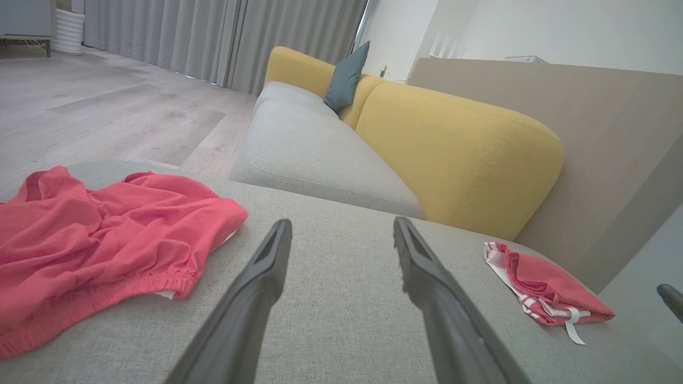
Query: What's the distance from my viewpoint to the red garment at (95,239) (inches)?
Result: 8.4 in.
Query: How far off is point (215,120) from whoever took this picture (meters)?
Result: 1.960 m.
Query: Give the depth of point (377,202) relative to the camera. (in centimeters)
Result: 73.2 cm.
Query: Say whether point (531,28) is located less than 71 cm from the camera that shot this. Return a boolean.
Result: False
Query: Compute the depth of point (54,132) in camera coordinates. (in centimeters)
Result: 106.7 cm.
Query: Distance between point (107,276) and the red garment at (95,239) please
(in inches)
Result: 1.6 in.
